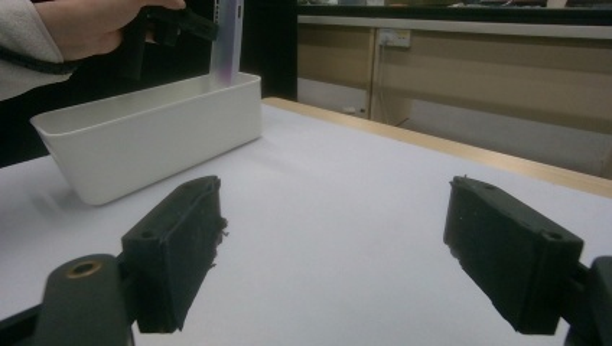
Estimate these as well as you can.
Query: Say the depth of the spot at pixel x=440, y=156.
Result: 42.8 cm.
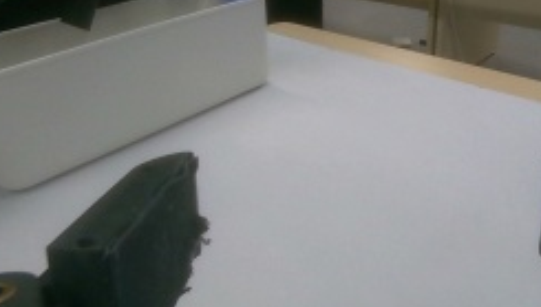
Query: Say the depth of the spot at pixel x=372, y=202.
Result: 32.0 cm.
